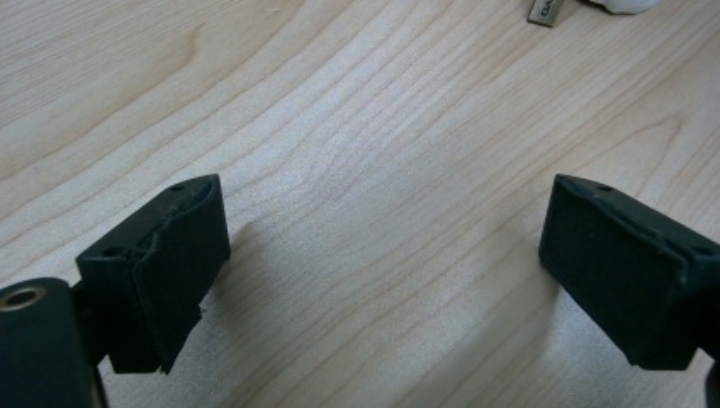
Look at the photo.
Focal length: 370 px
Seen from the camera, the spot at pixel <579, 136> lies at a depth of 0.115 metres.
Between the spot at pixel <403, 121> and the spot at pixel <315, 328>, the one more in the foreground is the spot at pixel <315, 328>.
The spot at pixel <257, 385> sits 0.087 metres from the camera.
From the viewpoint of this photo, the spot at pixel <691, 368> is 0.084 metres away.
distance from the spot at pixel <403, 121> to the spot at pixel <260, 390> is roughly 0.085 metres
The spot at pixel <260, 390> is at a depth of 0.086 metres.
